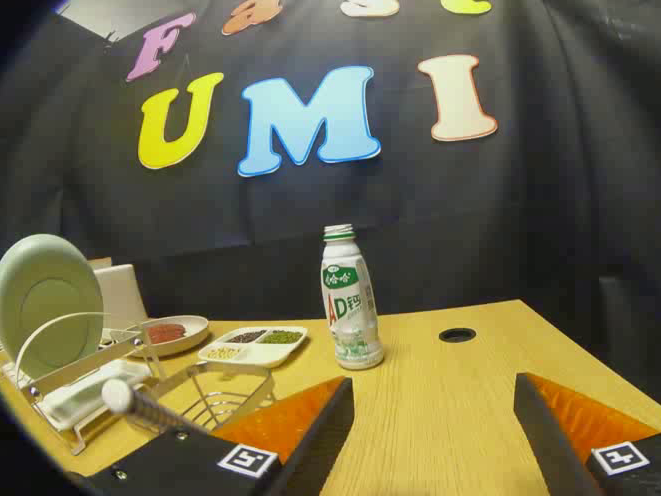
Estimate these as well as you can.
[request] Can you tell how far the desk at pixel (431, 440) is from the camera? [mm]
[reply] Roughly 186 millimeters from the viewpoint.
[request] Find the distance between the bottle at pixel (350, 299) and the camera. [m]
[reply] 0.368 meters, roughly.
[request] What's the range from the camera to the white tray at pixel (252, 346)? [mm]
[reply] Estimated at 439 millimeters.
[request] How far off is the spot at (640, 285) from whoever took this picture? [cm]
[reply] The camera is 42.1 centimeters from the spot at (640, 285).
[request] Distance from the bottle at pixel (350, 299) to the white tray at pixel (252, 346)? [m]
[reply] approx 0.180 meters
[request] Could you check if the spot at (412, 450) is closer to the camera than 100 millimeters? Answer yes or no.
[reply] no
